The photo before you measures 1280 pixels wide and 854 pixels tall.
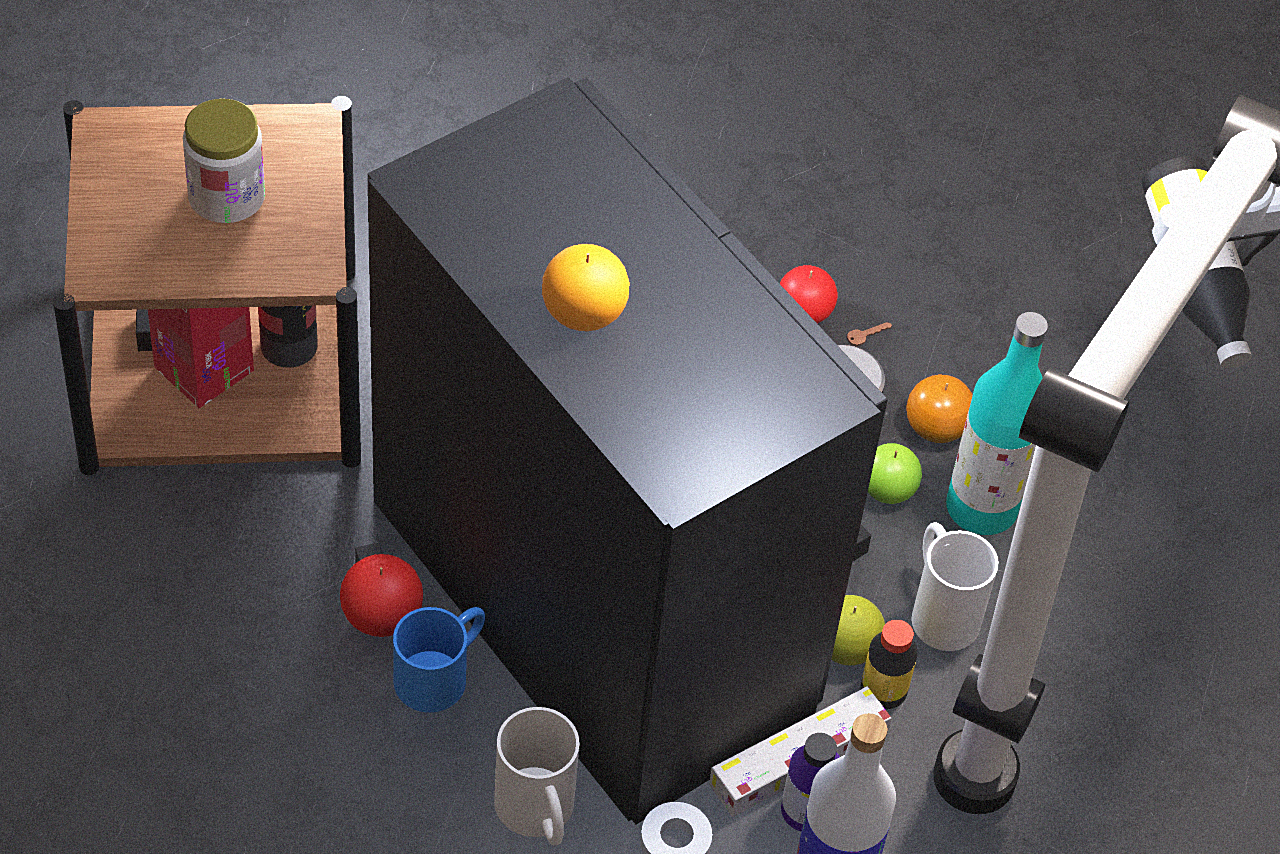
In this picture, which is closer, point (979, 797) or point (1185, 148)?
point (979, 797)

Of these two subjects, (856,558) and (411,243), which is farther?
(856,558)

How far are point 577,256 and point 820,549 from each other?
14.00 inches

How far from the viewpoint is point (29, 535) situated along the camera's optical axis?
9.544 feet

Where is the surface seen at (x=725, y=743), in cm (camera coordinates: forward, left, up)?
(275.0, -8.1, -30.1)

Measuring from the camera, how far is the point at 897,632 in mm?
2782

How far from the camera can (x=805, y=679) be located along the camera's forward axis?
2.760m

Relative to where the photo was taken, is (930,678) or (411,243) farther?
(930,678)

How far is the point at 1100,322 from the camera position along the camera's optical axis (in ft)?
10.379

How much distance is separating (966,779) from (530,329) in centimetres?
65.5

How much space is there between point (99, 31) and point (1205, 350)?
130.6 cm

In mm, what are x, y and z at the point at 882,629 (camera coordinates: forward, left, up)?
(2848, -239, -200)

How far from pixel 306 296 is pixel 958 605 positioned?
70.1 cm

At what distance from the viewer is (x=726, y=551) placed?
2.451 metres

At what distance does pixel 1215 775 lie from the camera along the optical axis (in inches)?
111.36

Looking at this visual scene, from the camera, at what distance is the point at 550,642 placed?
271.2cm

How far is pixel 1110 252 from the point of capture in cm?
322.5
